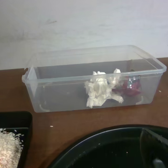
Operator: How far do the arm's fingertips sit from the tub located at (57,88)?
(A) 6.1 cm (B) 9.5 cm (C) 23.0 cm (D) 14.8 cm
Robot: (C) 23.0 cm
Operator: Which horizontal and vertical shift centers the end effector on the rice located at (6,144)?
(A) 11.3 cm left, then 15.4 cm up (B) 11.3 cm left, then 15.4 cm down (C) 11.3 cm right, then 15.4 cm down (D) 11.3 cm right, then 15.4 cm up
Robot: (B) 11.3 cm left, then 15.4 cm down
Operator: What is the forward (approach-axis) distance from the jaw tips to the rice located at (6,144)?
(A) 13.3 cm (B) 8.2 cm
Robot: (A) 13.3 cm
